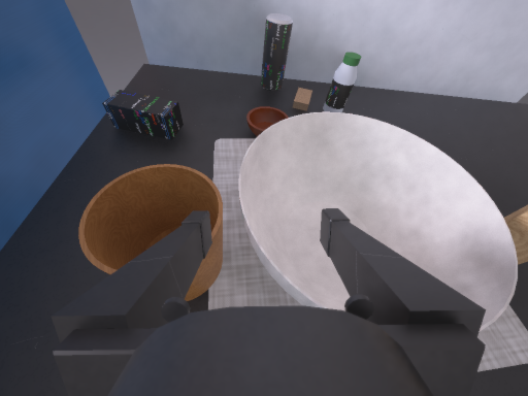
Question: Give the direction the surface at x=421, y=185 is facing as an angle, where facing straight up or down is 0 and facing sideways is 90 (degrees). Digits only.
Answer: 70

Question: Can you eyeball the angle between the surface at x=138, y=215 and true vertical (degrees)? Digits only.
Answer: 3

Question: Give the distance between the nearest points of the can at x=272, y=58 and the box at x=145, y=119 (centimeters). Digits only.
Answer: 22.2

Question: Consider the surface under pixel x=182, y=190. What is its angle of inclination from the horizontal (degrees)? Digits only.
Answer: 87

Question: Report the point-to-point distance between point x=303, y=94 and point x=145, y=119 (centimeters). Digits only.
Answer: 33.1

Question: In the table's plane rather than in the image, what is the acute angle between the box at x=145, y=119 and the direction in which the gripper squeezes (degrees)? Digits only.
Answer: 12

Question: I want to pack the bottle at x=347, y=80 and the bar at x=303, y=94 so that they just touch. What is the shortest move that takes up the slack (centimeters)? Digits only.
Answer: 3.3

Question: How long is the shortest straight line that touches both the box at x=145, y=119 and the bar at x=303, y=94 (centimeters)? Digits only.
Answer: 23.5

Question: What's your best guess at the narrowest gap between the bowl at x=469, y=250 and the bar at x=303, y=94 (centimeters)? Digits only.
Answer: 20.5

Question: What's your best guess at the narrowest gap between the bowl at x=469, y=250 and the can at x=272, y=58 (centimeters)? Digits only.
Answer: 26.5

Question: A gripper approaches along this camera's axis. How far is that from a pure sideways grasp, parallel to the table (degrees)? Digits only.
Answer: 53

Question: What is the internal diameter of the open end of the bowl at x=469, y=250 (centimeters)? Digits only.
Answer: 23.8

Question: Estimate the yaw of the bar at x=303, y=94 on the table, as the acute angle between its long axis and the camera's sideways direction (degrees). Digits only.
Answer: 75

